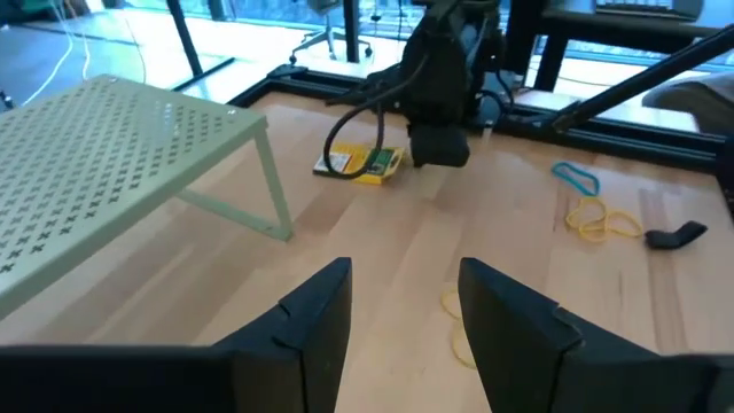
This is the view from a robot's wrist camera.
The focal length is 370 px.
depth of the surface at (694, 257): 39 cm
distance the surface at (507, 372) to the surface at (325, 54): 315 cm
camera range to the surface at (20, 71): 304 cm
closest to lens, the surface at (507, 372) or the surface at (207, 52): The surface at (507, 372)
